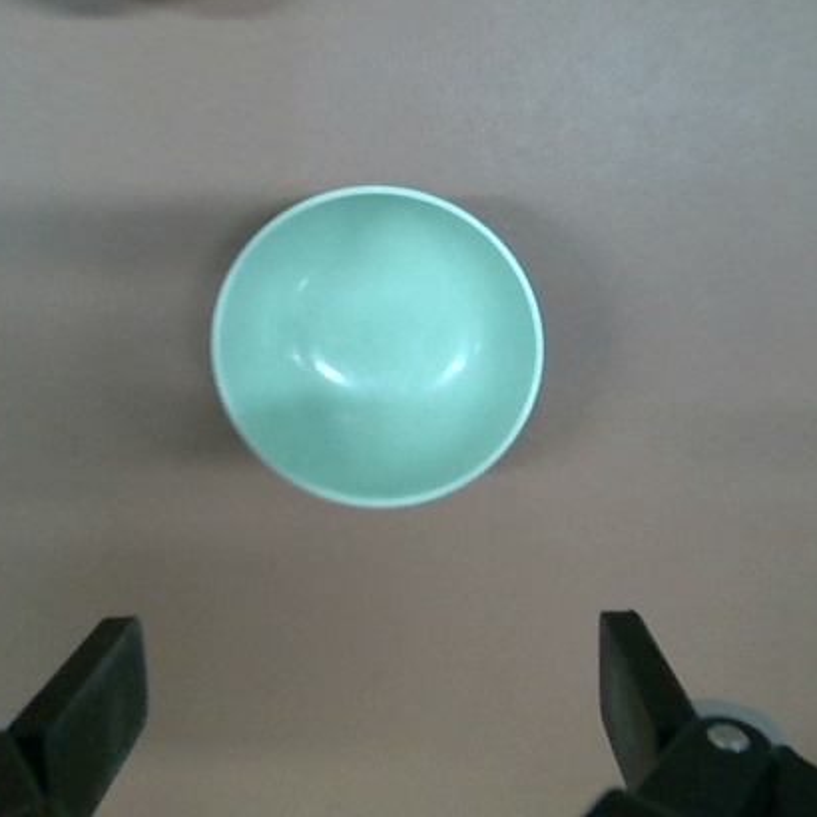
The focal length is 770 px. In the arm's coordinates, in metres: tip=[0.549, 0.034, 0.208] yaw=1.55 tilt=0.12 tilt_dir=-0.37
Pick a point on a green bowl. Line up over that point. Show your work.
Green bowl: at (377, 337)
Spot straight below the gripper: (415, 373)
Gap right in the image ≈ -0.016 m
Gap up in the image ≈ 0.017 m
Image right, in the arm's axes = (cos(yaw), sin(yaw)) = (cos(1.55), sin(1.55)) = (0.021, 1.000)
Image up, in the arm's axes = (-sin(yaw), cos(yaw)) = (-1.000, 0.021)
Move = gap right * image right + gap up * image up = -0.016 * (0.021, 1.000) + 0.017 * (-1.000, 0.021) = (-0.017, -0.016) m
New position = tip + move = (0.549, 0.034) + (-0.017, -0.016) = (0.532, 0.018) m
Length of the move = sqrt((-0.017)^2 + (-0.016)^2) = 0.023 m
Already lined up (within 0.02 m)? 0.023 >= 0.02, so no
